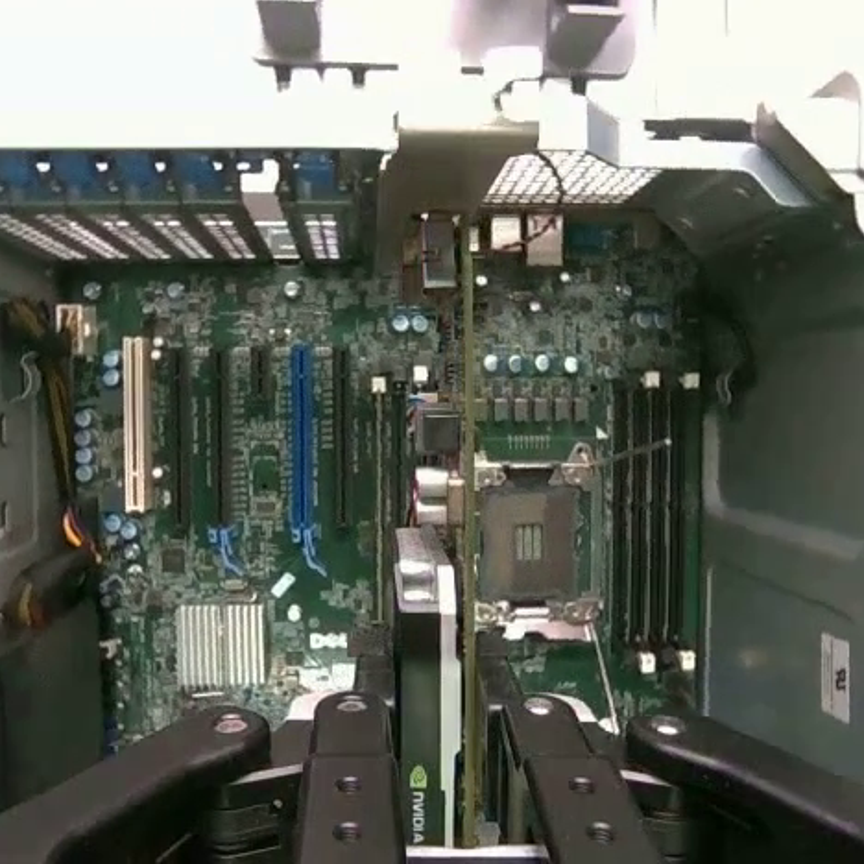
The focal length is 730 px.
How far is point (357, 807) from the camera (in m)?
0.079
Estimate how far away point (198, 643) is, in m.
0.365
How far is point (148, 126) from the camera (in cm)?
21.7
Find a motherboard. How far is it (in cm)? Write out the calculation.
Pixel: (270, 412)
Endpoints: (85, 499), (697, 463)
Span in the image = √((697 − 85)² + (499 − 463)²) = 613 px
Actual span ≈ 31.4 cm
Distance = focal length × actual span ÷ span in the image = 730 × 31.4 ÷ 613 = 37.4 cm
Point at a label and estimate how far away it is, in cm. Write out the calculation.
Pixel: (837, 650)
Endpoints: (835, 637), (835, 717)
Span in the image = 717 − 637 = 80 px
Actual span ≈ 3.0 cm
Distance = focal length × actual span ÷ span in the image = 730 × 3.0 ÷ 80 = 27.4 cm
